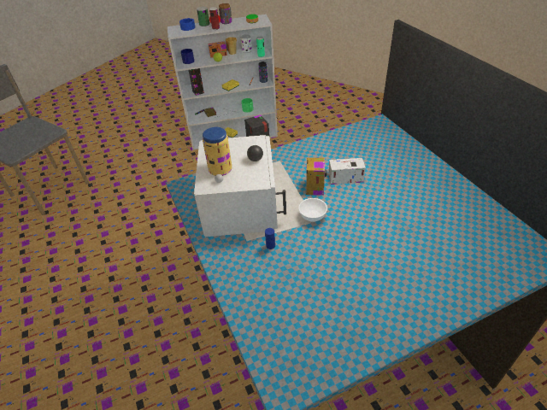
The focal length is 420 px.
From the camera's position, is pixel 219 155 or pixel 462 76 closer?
pixel 219 155

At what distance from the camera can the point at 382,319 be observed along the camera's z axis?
1.199 metres

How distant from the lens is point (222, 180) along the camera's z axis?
1.363 metres

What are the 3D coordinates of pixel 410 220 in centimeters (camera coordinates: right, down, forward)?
(48.5, 5.6, 147.7)

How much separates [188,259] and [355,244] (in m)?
1.415

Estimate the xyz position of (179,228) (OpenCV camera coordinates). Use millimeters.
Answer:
(-624, 155, 2757)

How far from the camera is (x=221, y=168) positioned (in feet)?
4.493

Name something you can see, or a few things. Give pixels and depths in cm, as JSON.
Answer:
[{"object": "ball", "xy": [255, 153], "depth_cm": 140.5}, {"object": "bowl", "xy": [313, 209], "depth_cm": 153.2}, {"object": "jar", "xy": [217, 151], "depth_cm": 132.1}, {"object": "box", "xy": [314, 176], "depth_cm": 153.5}]

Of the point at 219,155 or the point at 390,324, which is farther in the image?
the point at 219,155

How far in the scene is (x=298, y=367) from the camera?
1.108 meters

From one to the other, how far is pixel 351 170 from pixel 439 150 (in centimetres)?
41.3

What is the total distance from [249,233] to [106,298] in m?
1.331

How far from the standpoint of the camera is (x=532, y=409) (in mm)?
1841

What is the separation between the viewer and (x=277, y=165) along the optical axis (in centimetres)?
174.5

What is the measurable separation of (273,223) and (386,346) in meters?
0.547

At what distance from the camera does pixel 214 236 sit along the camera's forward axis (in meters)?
1.469

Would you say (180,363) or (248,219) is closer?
(248,219)

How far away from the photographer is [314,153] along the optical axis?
179.3 cm
